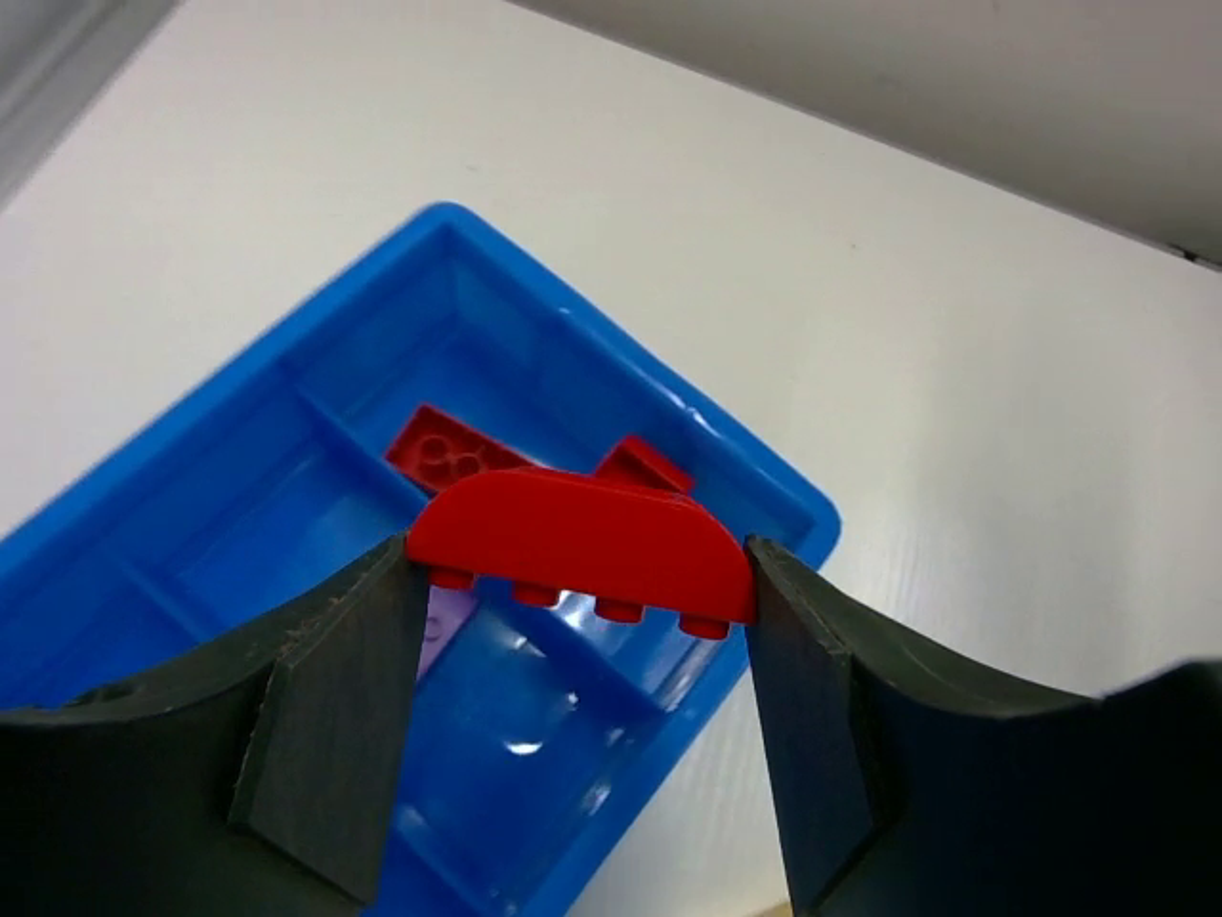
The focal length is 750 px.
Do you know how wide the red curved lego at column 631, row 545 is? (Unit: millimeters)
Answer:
Looks like 20 mm.
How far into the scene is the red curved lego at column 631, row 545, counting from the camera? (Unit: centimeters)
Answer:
The red curved lego at column 631, row 545 sits about 13.1 cm away.
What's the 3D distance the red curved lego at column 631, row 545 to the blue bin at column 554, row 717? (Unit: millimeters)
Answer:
approx 193 mm
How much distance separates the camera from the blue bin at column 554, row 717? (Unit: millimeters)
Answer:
It's about 300 mm away.
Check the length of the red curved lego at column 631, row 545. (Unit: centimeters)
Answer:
It's 5.8 cm long.
